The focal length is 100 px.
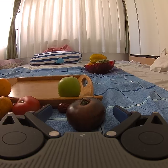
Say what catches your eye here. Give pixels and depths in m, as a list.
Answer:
- dark tomato (86, 114): 0.133 m
- white bag (163, 61): 0.656 m
- striped pillow (56, 59): 1.194 m

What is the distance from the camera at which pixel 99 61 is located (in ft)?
2.028

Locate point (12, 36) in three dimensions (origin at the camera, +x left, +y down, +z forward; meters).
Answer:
(1.370, -0.909, 1.341)

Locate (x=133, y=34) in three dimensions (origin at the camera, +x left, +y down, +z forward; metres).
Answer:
(-0.813, -0.801, 1.323)

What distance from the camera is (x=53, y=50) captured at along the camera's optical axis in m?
1.434

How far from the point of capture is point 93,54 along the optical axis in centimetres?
67.3

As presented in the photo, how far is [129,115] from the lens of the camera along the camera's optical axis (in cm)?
8.8

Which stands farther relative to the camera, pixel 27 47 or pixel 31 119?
pixel 27 47

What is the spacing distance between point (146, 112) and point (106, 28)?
1856mm

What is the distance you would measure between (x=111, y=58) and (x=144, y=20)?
966mm

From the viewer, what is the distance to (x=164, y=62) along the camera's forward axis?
0.640 meters

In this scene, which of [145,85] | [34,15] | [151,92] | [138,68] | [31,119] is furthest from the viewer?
[34,15]

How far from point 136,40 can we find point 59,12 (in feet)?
4.789

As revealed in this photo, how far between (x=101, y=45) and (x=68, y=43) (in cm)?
60.4

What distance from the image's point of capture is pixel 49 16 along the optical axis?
1.477 meters

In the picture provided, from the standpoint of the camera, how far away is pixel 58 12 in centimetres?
147.6
